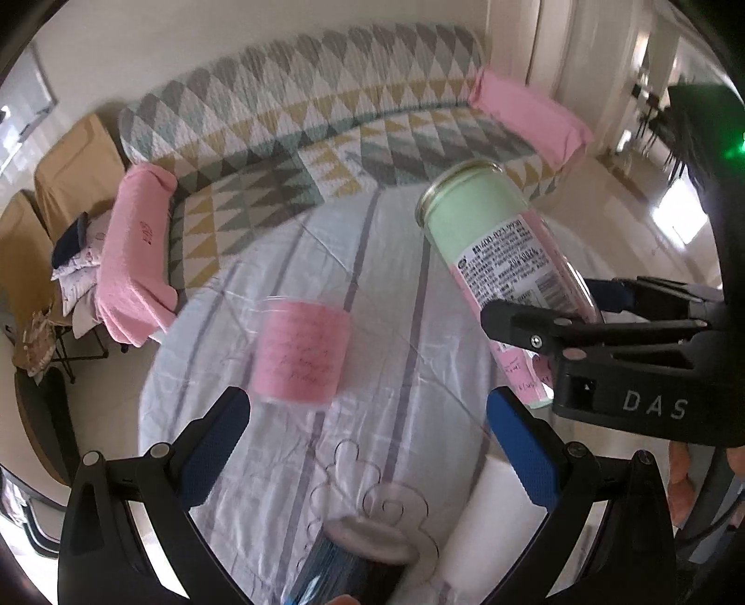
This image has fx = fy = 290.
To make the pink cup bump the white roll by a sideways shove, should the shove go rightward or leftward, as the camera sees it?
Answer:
rightward
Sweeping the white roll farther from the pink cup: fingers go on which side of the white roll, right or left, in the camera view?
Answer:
left
